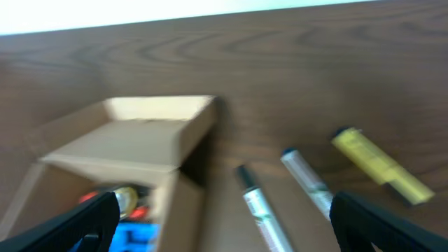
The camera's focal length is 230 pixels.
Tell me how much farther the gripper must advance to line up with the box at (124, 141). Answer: Around 19.5 centimetres
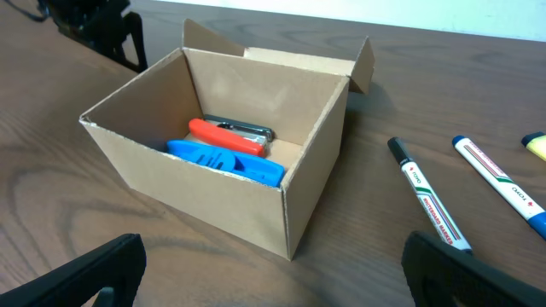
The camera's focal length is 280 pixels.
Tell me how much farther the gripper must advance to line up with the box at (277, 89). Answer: Around 20.9 centimetres
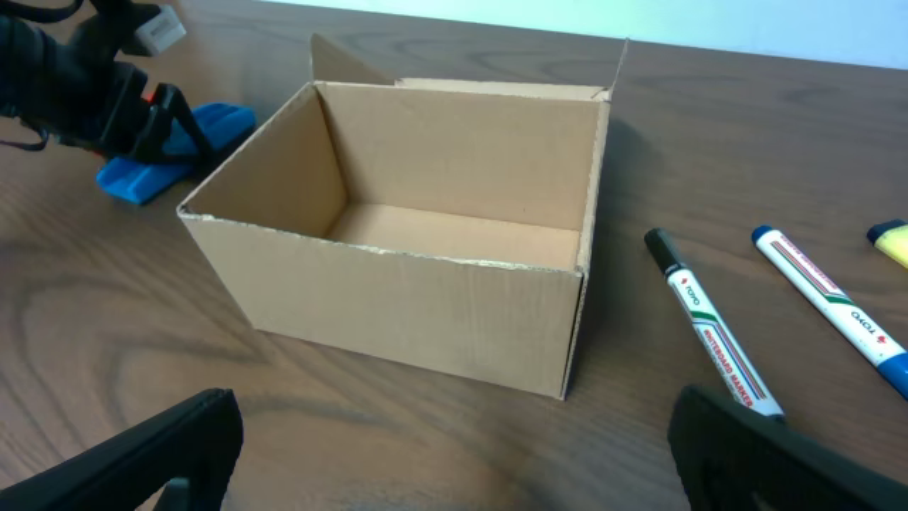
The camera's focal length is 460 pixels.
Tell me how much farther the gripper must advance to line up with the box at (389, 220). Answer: Around 24.9 centimetres
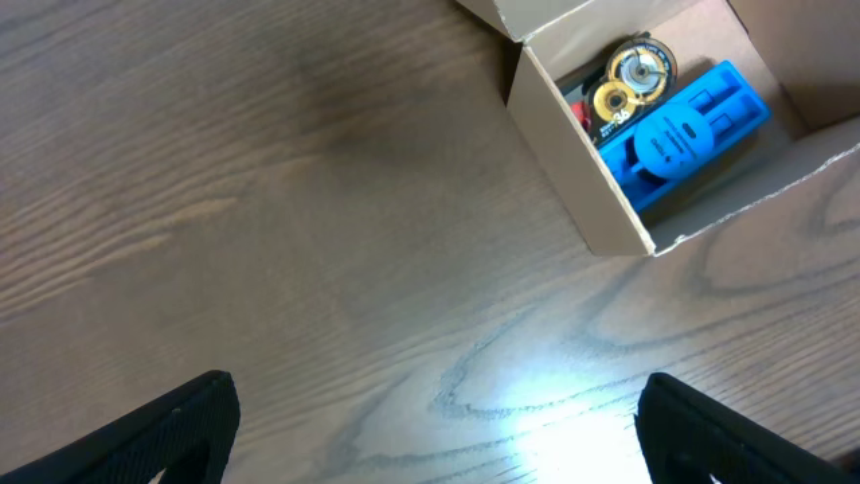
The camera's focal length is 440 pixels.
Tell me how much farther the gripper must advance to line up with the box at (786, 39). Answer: Around 26.1 centimetres
